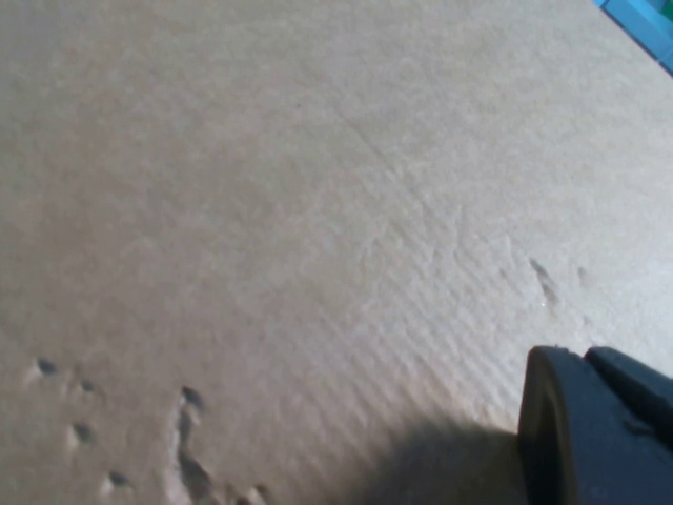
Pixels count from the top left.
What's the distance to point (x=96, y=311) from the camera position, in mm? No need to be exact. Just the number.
96
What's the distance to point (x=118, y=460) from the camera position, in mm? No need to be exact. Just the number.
86
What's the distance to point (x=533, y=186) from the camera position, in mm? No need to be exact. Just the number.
162
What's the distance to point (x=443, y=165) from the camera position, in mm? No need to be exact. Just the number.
152
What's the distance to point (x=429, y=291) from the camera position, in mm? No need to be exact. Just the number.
127
